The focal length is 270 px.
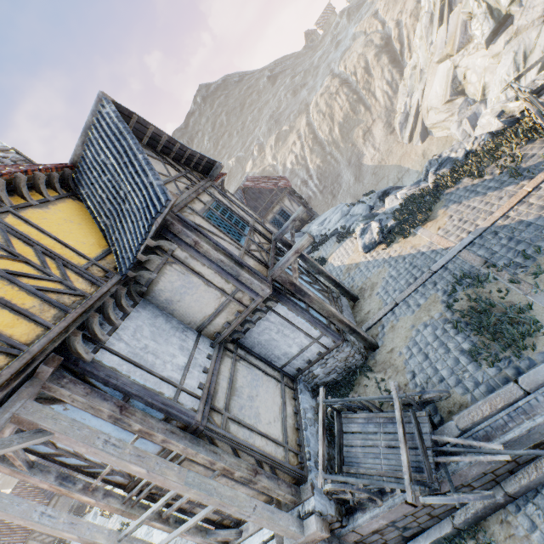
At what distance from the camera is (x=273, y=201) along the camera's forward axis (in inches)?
855

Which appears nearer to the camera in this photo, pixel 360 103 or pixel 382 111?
pixel 382 111

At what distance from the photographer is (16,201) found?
578cm

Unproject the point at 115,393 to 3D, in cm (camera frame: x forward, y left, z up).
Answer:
(511, 295, -229)

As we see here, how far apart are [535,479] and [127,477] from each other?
8.41 m

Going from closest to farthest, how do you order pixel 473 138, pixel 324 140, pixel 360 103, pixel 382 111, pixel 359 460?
pixel 359 460 → pixel 473 138 → pixel 382 111 → pixel 360 103 → pixel 324 140

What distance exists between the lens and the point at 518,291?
604 centimetres

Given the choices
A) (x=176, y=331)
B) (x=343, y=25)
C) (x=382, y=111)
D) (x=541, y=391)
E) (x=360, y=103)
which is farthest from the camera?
(x=343, y=25)

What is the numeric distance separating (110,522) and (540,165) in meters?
28.0

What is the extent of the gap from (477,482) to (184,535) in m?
6.70

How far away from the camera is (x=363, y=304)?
33.3ft

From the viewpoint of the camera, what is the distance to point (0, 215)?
5.25 meters

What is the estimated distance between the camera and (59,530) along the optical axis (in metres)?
5.25

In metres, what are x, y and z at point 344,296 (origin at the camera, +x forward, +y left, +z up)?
(11.30, -3.02, -1.01)

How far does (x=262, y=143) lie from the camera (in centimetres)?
7150

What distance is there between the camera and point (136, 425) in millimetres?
4926

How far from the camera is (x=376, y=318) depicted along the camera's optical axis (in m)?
9.05

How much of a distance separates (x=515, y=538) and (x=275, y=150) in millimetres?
67295

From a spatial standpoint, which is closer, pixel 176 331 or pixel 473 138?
pixel 176 331

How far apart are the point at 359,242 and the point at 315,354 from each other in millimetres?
6143

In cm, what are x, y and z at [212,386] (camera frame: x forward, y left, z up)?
(637, 140, -268)

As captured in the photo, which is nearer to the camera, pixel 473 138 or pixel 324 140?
pixel 473 138

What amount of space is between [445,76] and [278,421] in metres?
37.8
